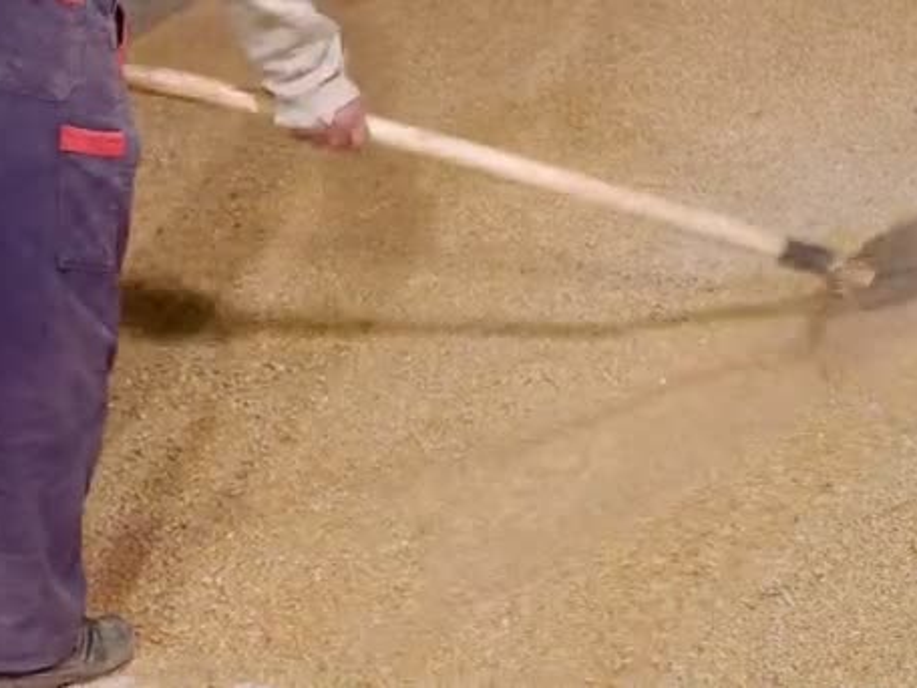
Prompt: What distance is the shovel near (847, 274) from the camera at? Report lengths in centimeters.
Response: I'd say 425.1 cm.

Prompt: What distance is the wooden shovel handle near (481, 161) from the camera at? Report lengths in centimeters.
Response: I'd say 400.6 cm.

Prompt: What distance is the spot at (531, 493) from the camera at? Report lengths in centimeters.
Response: I'd say 403.4 cm.

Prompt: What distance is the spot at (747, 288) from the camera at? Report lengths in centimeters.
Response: I'd say 439.5 cm.

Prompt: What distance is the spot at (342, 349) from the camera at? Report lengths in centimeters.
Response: I'd say 435.0 cm.

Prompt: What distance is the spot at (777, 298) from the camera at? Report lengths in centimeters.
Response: I'd say 436.2 cm.

